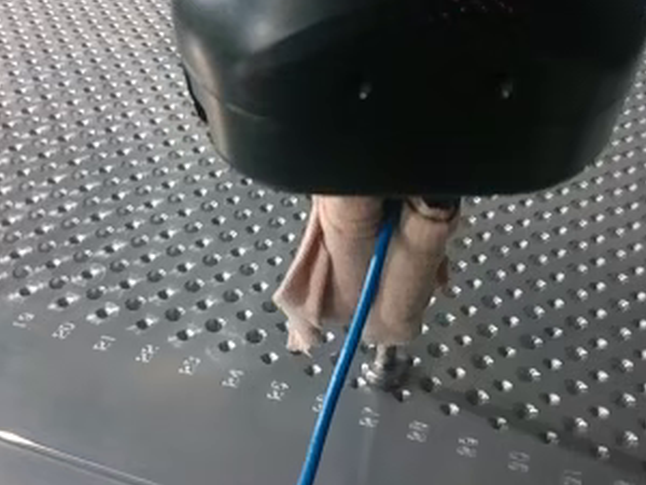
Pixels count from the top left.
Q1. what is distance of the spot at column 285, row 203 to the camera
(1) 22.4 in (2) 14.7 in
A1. 2

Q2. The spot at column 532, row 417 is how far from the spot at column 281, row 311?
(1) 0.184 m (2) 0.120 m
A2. 2

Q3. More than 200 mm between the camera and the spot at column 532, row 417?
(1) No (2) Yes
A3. 2

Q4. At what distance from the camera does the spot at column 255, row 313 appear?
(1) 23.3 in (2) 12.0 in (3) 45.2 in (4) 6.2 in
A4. 2

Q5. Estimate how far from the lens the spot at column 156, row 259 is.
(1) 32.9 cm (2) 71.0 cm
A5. 1

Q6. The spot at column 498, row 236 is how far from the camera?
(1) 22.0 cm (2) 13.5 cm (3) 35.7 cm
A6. 3

